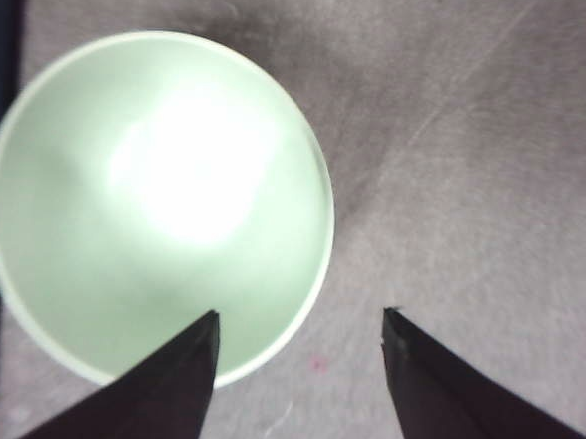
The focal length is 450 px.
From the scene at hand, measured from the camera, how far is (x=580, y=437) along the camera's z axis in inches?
2.69

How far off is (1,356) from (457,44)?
282 millimetres

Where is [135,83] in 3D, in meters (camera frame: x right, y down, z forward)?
(-0.067, -0.058, 0.194)

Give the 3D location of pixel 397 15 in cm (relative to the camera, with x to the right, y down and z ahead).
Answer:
(4.8, -9.4, 20.8)

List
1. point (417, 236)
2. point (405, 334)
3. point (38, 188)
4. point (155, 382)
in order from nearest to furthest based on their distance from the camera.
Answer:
1. point (155, 382)
2. point (405, 334)
3. point (38, 188)
4. point (417, 236)

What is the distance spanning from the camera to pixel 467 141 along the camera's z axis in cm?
21.0

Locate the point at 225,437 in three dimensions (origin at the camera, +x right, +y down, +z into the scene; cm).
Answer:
(-3.5, 11.3, 23.7)

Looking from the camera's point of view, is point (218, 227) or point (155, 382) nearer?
point (155, 382)

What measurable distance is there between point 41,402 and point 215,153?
16.6 cm

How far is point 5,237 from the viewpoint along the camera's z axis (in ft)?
0.613

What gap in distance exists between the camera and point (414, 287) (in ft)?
0.721

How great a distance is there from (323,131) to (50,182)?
12.5cm

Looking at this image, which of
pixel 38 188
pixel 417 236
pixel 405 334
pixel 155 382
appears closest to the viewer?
pixel 155 382

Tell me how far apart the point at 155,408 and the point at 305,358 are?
0.155 metres

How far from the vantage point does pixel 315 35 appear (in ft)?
0.695

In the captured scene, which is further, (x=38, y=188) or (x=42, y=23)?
(x=42, y=23)

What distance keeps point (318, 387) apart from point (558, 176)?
153mm

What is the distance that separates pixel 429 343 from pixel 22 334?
0.228 m

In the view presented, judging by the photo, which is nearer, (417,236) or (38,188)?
(38,188)

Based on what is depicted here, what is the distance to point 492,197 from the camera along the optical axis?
0.212 metres

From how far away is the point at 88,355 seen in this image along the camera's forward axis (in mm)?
188

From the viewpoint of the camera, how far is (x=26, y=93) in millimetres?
175

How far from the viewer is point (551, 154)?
207mm
